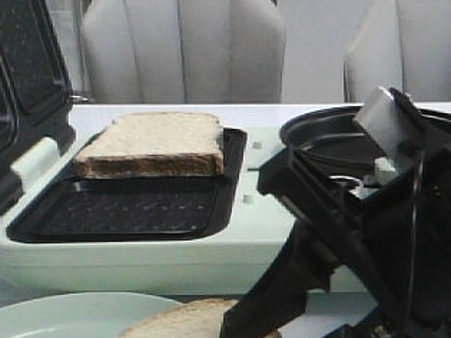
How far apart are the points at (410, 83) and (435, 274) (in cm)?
116.5
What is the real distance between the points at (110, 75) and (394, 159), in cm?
145.2
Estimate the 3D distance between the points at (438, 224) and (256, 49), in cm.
155.6
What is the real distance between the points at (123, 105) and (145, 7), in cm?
25.8
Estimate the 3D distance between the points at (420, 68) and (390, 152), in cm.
108.7
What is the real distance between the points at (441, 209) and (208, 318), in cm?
15.7
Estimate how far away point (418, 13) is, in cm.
140.2
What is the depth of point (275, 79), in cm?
176.1
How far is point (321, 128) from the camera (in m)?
0.628
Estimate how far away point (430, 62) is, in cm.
139.7
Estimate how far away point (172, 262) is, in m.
0.424
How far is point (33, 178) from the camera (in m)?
0.514
